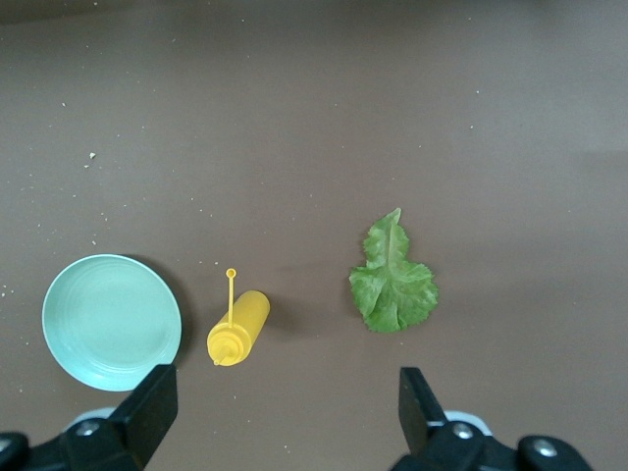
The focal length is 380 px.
the yellow squeeze bottle offset left or right:
7.4 centimetres left
the leaf offset left or right:
12.4 centimetres right
the leaf distance along gripper axis:
35.5 centimetres
